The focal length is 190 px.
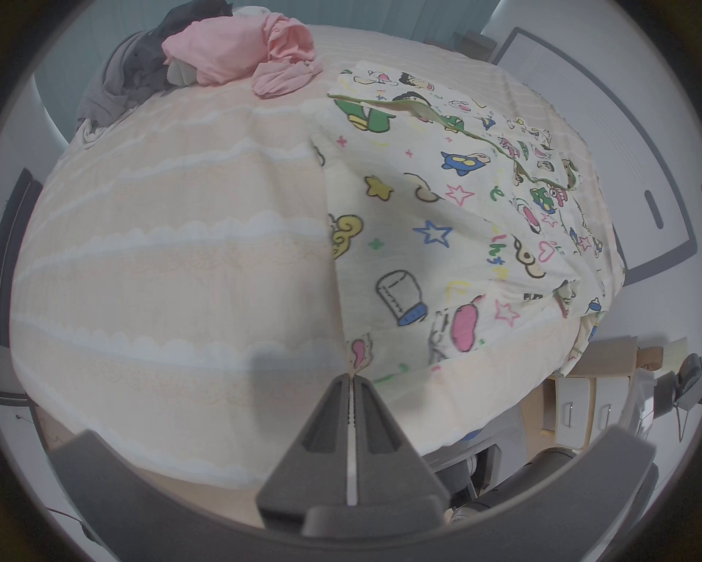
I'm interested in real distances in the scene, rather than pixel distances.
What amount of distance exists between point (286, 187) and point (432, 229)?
10.0 centimetres

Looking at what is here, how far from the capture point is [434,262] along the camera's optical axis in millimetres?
107

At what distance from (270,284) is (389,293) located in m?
0.065

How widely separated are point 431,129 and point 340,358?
23.2cm

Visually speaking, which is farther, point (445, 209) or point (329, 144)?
point (329, 144)

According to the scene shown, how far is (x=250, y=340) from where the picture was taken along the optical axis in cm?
9.0

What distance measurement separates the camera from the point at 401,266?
10.5cm

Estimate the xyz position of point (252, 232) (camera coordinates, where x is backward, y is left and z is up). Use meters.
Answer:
(-0.105, 0.059, 0.030)

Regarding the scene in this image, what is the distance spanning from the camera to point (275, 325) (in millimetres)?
94

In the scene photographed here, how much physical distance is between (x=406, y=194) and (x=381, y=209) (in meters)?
0.023

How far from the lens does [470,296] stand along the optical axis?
4.31 inches

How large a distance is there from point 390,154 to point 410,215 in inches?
2.65

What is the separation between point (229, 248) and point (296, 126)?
132mm

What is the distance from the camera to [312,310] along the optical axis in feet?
0.327

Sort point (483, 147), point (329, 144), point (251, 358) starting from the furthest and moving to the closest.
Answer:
point (483, 147), point (329, 144), point (251, 358)

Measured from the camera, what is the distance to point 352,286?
0.103 meters

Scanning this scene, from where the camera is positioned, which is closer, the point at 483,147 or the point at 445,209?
the point at 445,209

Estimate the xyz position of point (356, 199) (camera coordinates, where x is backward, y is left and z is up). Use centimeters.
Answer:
(-11.9, -0.4, 5.4)

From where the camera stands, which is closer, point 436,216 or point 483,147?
point 436,216

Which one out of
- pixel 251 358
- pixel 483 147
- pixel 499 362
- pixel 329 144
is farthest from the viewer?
pixel 483 147

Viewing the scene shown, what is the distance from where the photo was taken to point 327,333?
0.098 m

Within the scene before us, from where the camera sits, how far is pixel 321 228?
0.369 ft

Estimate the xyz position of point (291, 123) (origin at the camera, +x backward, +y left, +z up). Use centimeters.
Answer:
(-14.1, 5.5, 14.8)
